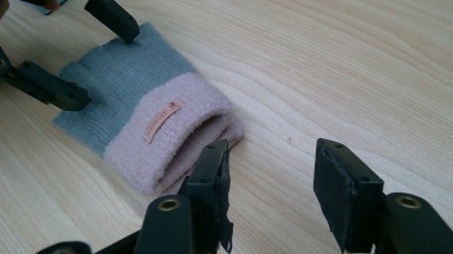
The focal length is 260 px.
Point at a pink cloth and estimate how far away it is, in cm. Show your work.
Position in the image: (154, 163)
Edge pixels: (123, 176), (220, 93)
Apparent size = sqrt((220 - 123)^2 + (176 - 93)^2) = 128 px
Real size ≈ 7.9 cm
Distance = focal length * real size / apparent size = 260 * 7.9 / 128 = 16.0 cm
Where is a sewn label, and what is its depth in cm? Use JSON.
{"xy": [176, 104], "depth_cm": 16.0}
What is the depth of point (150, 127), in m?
0.156
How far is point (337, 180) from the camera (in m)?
0.080
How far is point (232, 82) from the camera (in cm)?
21.5
